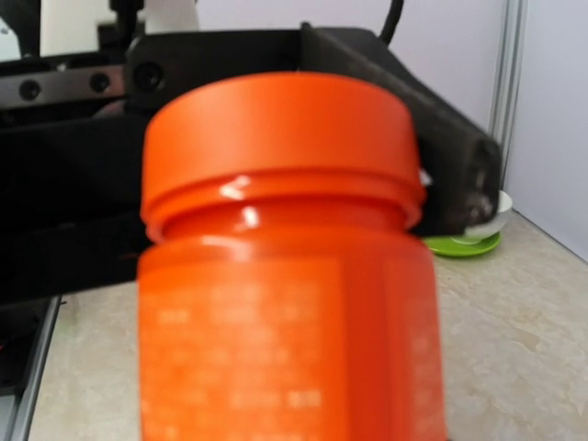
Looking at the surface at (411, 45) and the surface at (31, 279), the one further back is the surface at (411, 45).
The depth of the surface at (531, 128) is 74 cm.
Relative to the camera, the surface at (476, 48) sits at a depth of 74 cm.
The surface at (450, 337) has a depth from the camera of 48 cm.
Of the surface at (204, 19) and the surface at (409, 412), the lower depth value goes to the surface at (409, 412).
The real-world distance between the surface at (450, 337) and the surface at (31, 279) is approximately 46 cm.
